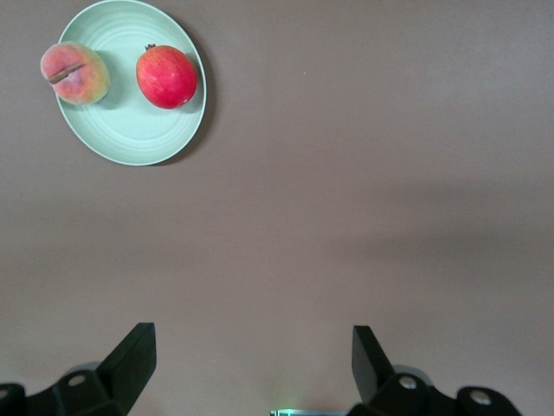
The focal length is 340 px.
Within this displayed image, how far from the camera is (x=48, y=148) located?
0.543 m

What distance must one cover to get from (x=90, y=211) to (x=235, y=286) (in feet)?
0.909

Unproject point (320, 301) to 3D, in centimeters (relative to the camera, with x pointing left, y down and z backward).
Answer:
(-7.2, 15.9, -58.0)

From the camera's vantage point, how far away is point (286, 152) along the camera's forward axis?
1.691ft

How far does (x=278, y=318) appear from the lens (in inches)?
23.44

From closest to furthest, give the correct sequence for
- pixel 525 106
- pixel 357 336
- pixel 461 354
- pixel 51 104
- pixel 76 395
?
1. pixel 76 395
2. pixel 357 336
3. pixel 525 106
4. pixel 51 104
5. pixel 461 354

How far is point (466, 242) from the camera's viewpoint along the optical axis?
1.748 ft

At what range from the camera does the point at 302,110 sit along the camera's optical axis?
19.57 inches

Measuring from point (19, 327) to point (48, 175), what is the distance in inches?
12.53

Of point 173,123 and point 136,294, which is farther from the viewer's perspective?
point 136,294

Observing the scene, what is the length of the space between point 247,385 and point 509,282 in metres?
0.500

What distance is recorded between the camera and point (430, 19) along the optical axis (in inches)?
17.87

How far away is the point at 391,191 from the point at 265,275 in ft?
0.816

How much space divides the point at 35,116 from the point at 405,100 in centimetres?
57.5

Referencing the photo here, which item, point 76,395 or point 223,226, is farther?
point 223,226

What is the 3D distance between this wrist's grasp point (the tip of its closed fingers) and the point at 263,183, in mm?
381

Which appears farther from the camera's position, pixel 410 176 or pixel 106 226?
pixel 106 226

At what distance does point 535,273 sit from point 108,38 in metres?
0.757

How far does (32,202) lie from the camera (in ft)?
1.867

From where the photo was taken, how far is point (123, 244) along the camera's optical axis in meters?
0.578

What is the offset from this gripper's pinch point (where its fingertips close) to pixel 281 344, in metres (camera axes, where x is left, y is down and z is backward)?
(-0.016, 0.187, -0.446)

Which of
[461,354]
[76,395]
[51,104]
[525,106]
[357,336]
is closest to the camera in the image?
[76,395]

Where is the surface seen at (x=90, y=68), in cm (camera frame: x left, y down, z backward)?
(25.9, -19.2, -45.5)

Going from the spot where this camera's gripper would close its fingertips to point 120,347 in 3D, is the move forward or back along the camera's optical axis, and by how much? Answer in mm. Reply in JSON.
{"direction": "back", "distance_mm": 38}

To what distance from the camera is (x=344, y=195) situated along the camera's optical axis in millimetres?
527

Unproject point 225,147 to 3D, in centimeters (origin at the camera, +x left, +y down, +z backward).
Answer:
(8.3, -9.6, -52.0)

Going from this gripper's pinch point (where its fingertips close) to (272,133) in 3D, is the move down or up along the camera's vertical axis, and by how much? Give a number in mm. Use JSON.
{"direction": "up", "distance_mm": 176}
